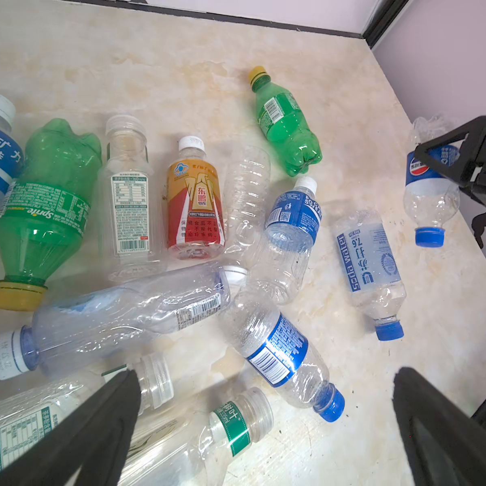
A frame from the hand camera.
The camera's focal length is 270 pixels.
1. To slip past the green bottle near (42, 216) without contact, should the gripper travel along the left or right part of the frame?
right
2. Hit the pale blue-labelled bottle near (377, 289) sideways toward the farthest side edge of the frame. Which way is that, left or right?
left
3. To set a cup down as far from the pale blue-labelled bottle near (377, 289) as possible, which side of the image should it go on, right or left?
left
